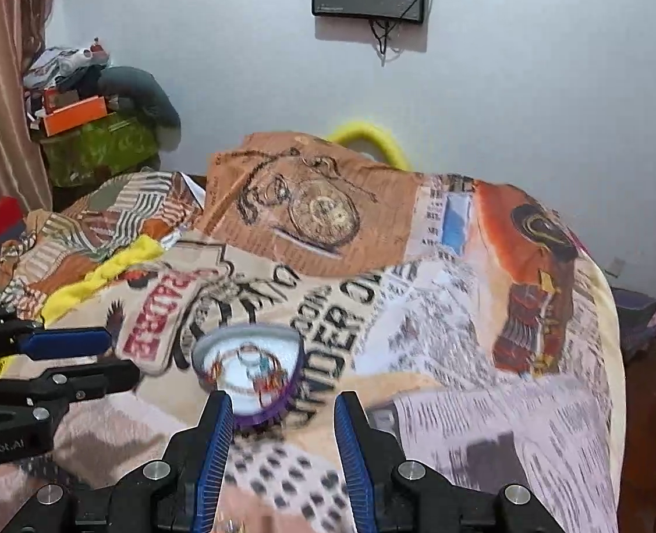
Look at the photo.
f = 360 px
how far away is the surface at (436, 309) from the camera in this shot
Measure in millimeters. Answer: 395 mm
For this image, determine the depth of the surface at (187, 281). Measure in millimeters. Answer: 405 mm
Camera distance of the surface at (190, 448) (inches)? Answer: 3.1 in
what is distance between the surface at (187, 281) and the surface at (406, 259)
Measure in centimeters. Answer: 34.7 cm
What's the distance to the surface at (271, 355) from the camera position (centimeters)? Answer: 30.5 cm
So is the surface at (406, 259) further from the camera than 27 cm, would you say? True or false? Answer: true
